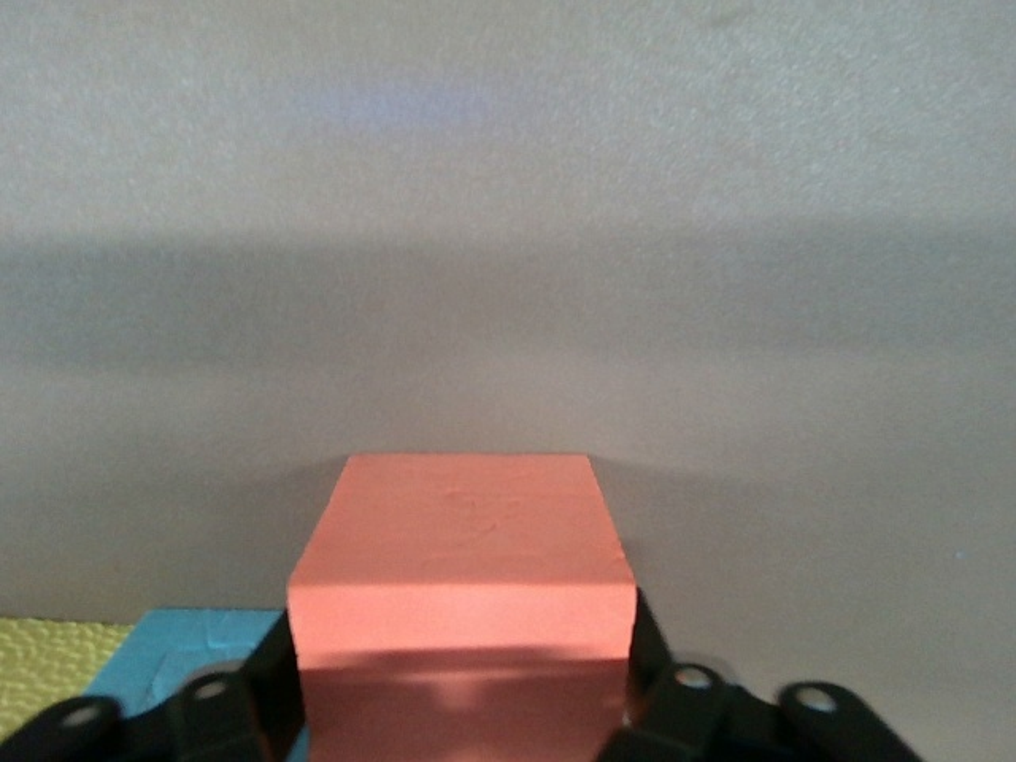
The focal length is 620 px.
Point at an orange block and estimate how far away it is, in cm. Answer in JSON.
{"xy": [464, 586], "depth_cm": 10.8}
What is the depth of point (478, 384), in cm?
16.0
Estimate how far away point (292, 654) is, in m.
0.128
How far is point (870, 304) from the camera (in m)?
0.156
